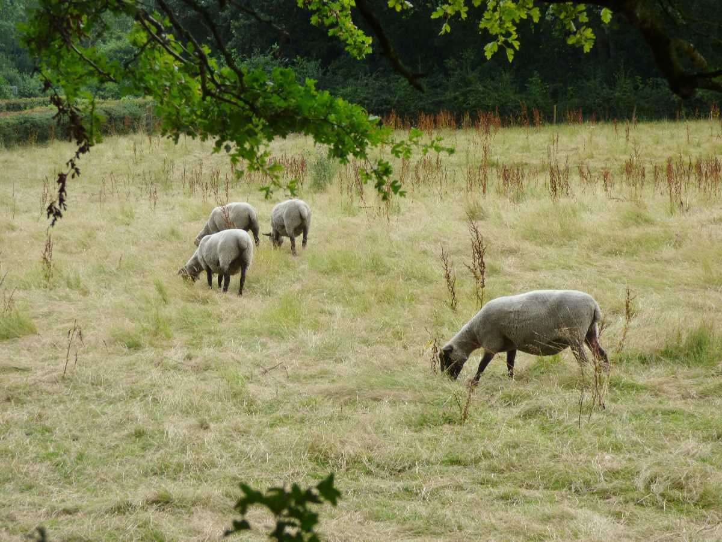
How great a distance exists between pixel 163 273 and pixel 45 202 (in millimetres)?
11790

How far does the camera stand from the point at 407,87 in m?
55.7

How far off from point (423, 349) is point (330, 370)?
40.0 inches

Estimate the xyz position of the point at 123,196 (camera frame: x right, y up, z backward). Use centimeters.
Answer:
(-560, 175, -3447)

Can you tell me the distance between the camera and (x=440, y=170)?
108 ft

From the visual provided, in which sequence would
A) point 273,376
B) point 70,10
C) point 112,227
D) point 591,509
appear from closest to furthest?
1. point 70,10
2. point 591,509
3. point 273,376
4. point 112,227

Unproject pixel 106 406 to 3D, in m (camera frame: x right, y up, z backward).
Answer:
(-2.04, -1.09, -11.74)

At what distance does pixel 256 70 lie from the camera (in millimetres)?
6602

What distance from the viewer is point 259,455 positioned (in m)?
9.87

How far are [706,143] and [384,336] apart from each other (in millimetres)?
22421

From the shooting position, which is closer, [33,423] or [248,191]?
[33,423]

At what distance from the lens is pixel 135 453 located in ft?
33.2

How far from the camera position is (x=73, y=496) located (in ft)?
29.2

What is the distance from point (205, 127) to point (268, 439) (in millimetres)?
3936

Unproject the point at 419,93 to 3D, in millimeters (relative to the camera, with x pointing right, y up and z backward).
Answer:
(2179, 6651, -54812)

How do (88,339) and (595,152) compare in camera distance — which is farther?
(595,152)

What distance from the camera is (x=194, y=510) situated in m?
8.45

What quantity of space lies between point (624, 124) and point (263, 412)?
110ft

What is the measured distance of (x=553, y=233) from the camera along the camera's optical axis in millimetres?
22219

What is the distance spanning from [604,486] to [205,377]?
5.20 m

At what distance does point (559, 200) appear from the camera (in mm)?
25422

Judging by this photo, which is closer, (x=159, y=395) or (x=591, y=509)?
(x=591, y=509)

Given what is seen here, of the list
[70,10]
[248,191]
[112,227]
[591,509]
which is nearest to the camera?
[70,10]
